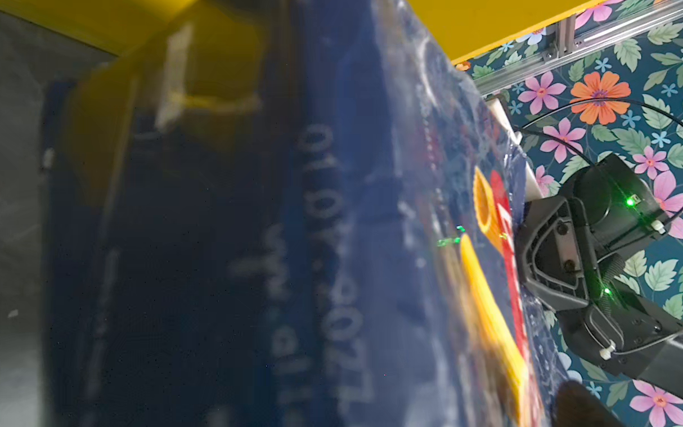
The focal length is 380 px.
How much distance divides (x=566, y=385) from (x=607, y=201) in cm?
25.0

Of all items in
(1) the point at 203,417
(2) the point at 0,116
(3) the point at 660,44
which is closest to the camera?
(1) the point at 203,417

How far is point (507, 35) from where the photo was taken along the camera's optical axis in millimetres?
331

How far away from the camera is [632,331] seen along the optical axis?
28.6cm

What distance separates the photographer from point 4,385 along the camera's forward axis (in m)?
0.177

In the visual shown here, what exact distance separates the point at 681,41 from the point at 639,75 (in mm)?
99

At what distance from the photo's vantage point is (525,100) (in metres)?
0.861

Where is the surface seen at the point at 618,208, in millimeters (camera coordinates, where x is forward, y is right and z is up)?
(274, 221, 3)

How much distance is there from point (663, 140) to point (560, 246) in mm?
728

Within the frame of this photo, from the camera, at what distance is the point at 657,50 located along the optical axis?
71.7cm

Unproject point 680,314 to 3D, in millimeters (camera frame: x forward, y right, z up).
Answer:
(650, 649, -182)

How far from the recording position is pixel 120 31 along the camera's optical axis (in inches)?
9.83

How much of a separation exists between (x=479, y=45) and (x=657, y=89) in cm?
66.3

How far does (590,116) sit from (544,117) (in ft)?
0.321

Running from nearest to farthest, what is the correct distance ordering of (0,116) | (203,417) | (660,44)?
(203,417) → (0,116) → (660,44)

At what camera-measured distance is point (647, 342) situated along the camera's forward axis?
284 mm

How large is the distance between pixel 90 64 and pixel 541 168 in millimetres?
833

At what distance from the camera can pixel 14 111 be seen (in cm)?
20.3

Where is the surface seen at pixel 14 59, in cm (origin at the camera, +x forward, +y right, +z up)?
(20.8, -16.0, 7.3)

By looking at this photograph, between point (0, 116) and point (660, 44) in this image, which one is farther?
point (660, 44)

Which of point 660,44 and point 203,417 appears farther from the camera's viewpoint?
point 660,44

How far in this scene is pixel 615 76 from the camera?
2.480ft
